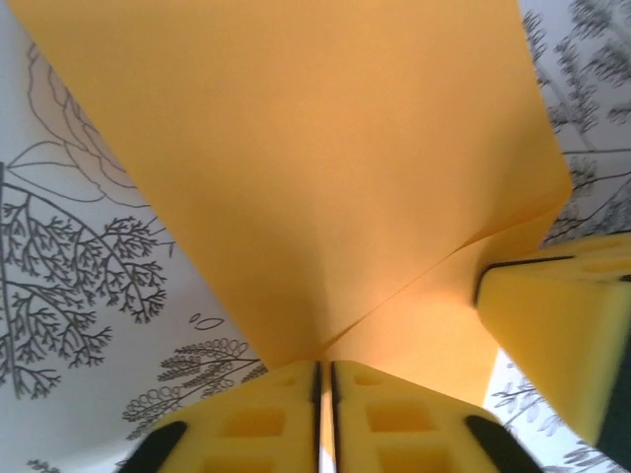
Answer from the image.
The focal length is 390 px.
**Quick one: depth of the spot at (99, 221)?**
The distance between the lens and the spot at (99, 221) is 3.0 in.

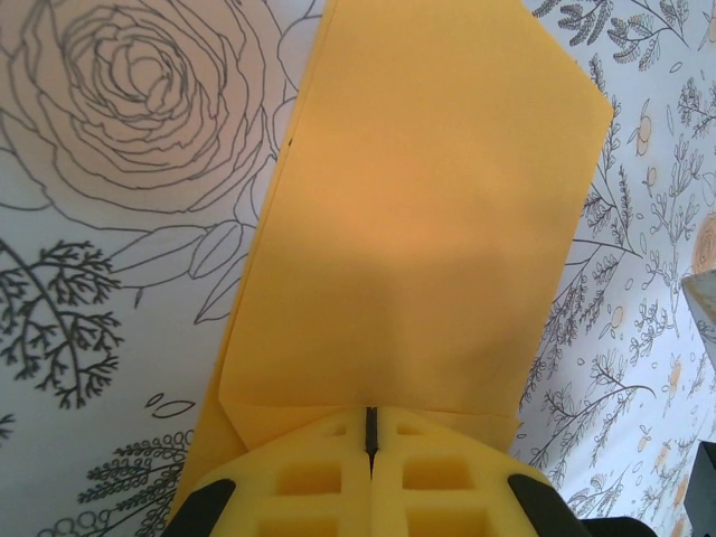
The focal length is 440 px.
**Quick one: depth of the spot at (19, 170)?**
The distance between the lens and the spot at (19, 170) is 2.1 in.

